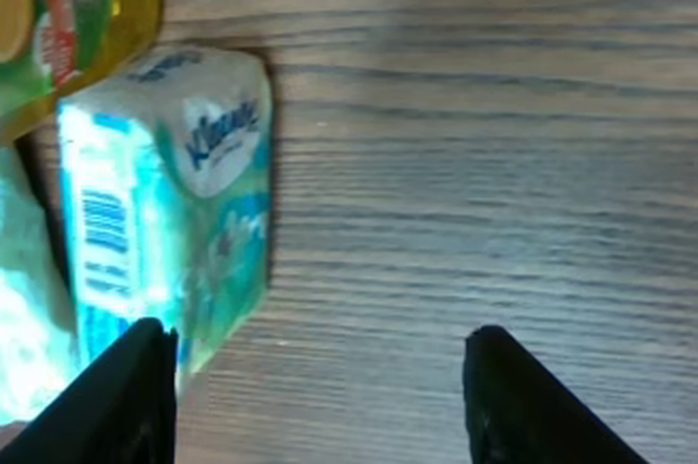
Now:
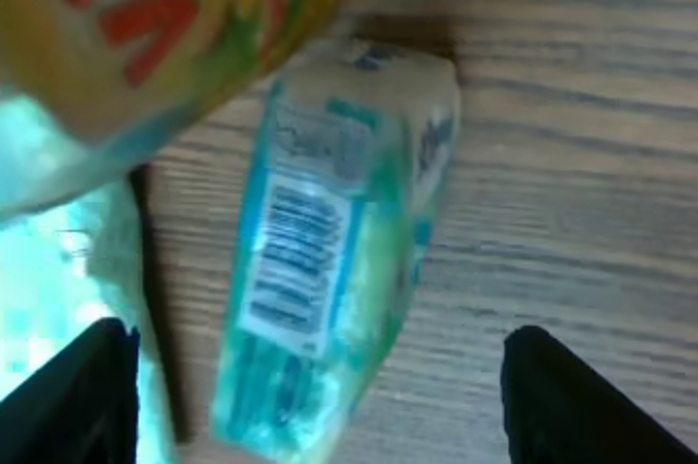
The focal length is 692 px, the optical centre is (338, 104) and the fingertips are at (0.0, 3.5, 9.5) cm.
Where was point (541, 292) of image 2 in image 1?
[378, 243]
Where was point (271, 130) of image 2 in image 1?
[63, 142]
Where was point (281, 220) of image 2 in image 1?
[92, 211]
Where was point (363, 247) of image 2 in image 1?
[150, 227]
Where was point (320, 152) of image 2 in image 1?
[98, 155]
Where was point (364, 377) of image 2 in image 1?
[185, 328]
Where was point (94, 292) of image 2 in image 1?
[1, 280]
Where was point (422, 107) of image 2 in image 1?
[182, 107]
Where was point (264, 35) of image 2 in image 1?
[54, 63]
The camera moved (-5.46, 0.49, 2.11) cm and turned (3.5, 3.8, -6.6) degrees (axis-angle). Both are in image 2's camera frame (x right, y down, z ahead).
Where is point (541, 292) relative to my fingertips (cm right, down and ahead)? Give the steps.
In image 1: (378, 243)
Lens distortion: small
With the camera's turn undone = (378, 243) rotated by (-3.5, -3.8, 6.6) degrees = (313, 288)
Disparity in x = 313 - 541 = -228 px
Pixels from centre = 313 - 338 = -25 px
Depth = (focal length · move right - pixels from centre · move ahead) / disparity = (692 · (-5.46) - (-25) · 2.11) / (-228) = (-3778.32 - (-52.75)) / (-228) = -3725.57 / (-228) = 16.3 cm
Right of the camera = (x - centre x) · depth / focal length = (541 - 338) · 16.3 / 692 = 4.8 cm
Down from the camera = (y - centre y) · depth / focal length = (292 - 104) · 16.3 / 692 = 4.4 cm
Offset = (right, down, depth) - fingertips = (4.8, 4.4, 16.3) - (0.0, 3.5, 9.5) = (4.8, 0.9, 6.8) cm
Between the fingers? no
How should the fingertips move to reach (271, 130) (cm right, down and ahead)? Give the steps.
In image 1: (63, 142)
Lens distortion: small
With the camera's turn undone = (63, 142) rotated by (-3.5, -3.8, 6.6) degrees = (2, 151)
Disparity in x = 2 - 271 = -269 px
Pixels from centre = 2 - 338 = -336 px
Depth = (focal length · move right - pixels from centre · move ahead) / disparity = (692 · (-5.46) - (-336) · 2.11) / (-269) = (-3778.32 - (-708.96)) / (-269) = -3069.36 / (-269) = 11.4 cm
Right of the camera = (x - centre x) · depth / focal length = (271 - 338) · 11.4 / 692 = -1.1 cm
Down from the camera = (y - centre y) · depth / focal length = (130 - 104) · 11.4 / 692 = 0.4 cm
Offset = (right, down, depth) - fingertips = (-1.1, 0.4, 11.4) - (0.0, 3.5, 9.5) = (-1.1, -3.1, 1.9) cm
Between the fingers? no
